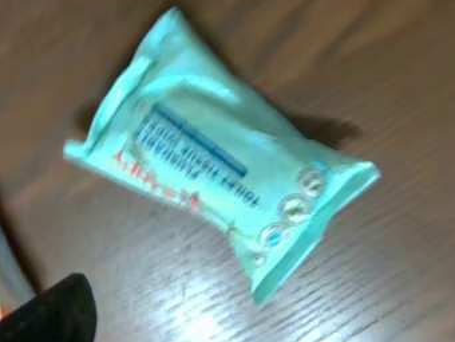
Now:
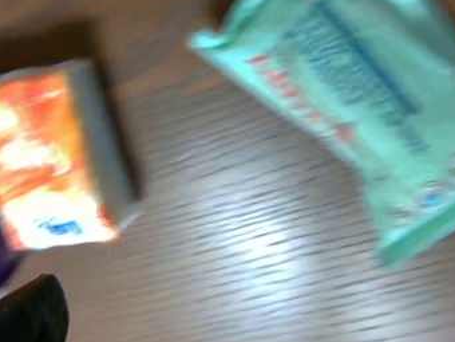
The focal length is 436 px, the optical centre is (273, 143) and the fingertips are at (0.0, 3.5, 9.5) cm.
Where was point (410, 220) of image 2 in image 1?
[264, 259]
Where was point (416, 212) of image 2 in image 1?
[267, 252]
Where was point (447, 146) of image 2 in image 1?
[275, 196]
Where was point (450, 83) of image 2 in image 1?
[268, 147]
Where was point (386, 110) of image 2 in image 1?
[221, 177]
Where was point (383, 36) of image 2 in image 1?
[208, 122]
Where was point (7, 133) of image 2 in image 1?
out of view
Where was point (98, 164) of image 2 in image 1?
out of view
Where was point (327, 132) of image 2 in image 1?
[182, 202]
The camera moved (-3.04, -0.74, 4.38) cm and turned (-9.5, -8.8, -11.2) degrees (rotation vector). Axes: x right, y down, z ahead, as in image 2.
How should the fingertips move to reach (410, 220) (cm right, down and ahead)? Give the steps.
Match in image 1: (264, 259)
Lens distortion: small
Without the rotation = (264, 259) rotated by (9.5, 8.8, 11.2) degrees = (315, 188)
Parallax in x = 315 - 410 = -95 px
Pixels from centre = 315 - 273 = 42 px
Depth = (focal length · move right - pixels from centre · move ahead) / parallax = (436 · (-3.04) - 42 · 4.38) / (-95) = (-1325.44 - 183.96) / (-95) = -1509.4 / (-95) = 15.9 cm
Right of the camera = (x - centre x) · depth / focal length = (410 - 273) · 15.9 / 436 = 5.0 cm
Down from the camera = (y - centre y) · depth / focal length = (220 - 143) · 15.9 / 436 = 2.8 cm
From the fingertips = (right, down, depth) - fingertips = (5.0, 2.8, 15.9) - (0.0, 3.5, 9.5) = (5.0, -0.7, 6.4) cm
Would closing now pinch that exact spot? no
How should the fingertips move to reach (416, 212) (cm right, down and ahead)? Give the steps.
Match in image 1: (267, 252)
Lens distortion: small
Without the rotation = (267, 252) rotated by (9.5, 8.8, 11.2) degrees = (320, 182)
Parallax in x = 320 - 416 = -96 px
Pixels from centre = 320 - 273 = 47 px
Depth = (focal length · move right - pixels from centre · move ahead) / parallax = (436 · (-3.04) - 47 · 4.38) / (-96) = (-1325.44 - 205.86) / (-96) = -1531.3 / (-96) = 16.0 cm
Right of the camera = (x - centre x) · depth / focal length = (416 - 273) · 16.0 / 436 = 5.2 cm
Down from the camera = (y - centre y) · depth / focal length = (212 - 143) · 16.0 / 436 = 2.5 cm
From the fingertips = (right, down, depth) - fingertips = (5.2, 2.5, 16.0) - (0.0, 3.5, 9.5) = (5.2, -1.0, 6.5) cm
Would closing now pinch that exact spot? no
